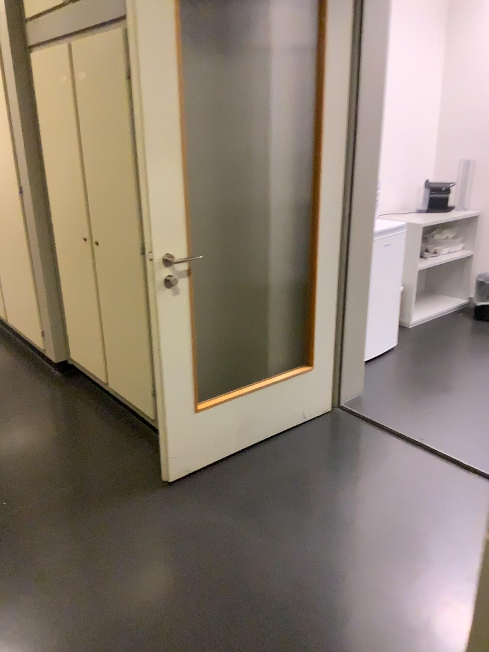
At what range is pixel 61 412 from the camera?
2.94 m

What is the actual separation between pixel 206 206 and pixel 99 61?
0.74 meters

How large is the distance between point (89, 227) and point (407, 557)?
2.05 m

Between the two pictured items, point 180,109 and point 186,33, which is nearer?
point 180,109

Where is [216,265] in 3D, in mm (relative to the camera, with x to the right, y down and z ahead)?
(-131, -261, 2613)

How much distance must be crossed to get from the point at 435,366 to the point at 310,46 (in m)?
2.01

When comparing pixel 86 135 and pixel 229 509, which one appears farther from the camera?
pixel 86 135

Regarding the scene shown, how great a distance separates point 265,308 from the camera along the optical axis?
2625 mm

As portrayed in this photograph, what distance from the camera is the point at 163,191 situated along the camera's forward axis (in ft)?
6.46

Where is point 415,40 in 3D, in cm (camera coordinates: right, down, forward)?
(128, -207, 402)

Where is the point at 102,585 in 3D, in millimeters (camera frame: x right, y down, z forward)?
(-479, 903, 1825)

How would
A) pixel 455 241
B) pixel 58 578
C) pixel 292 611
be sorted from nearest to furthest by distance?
1. pixel 292 611
2. pixel 58 578
3. pixel 455 241

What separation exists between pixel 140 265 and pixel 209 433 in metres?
0.81

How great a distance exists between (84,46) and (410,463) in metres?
2.32

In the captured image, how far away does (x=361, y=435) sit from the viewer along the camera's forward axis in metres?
2.67

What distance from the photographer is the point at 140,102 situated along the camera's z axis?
5.92 ft

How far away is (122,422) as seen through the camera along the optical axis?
9.27 feet

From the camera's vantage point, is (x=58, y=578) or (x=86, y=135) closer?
(x=58, y=578)

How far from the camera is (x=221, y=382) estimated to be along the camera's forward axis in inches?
110

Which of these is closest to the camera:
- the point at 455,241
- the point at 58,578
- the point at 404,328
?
the point at 58,578

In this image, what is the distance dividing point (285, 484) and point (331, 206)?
4.16ft

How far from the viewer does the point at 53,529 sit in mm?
2078

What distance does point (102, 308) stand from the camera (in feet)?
9.20
